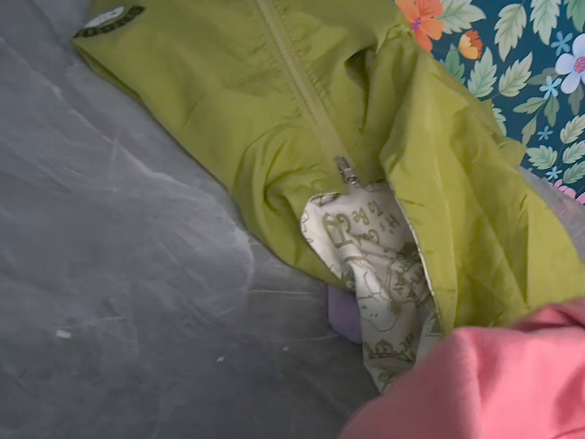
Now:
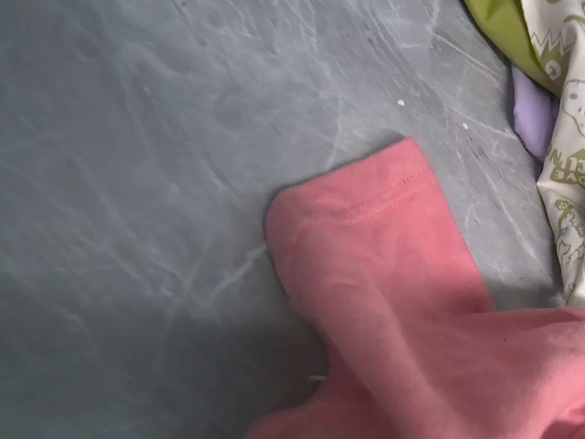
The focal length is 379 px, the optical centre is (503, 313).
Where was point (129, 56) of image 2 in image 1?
out of view
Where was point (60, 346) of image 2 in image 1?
out of view
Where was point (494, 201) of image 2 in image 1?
[318, 398]
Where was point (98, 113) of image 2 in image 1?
out of view
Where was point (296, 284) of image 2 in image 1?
out of view
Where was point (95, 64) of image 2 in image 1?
out of view
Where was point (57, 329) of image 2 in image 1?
out of view
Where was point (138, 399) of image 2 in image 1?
out of view
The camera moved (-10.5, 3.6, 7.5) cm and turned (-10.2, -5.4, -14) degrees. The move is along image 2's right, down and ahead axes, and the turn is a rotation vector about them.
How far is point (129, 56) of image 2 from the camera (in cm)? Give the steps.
Same point in image 1: out of view, so can't triangulate
Depth ≈ 11.4 cm
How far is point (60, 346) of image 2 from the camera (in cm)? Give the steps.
Same point in image 1: out of view, so can't triangulate
Depth ≈ 9.5 cm
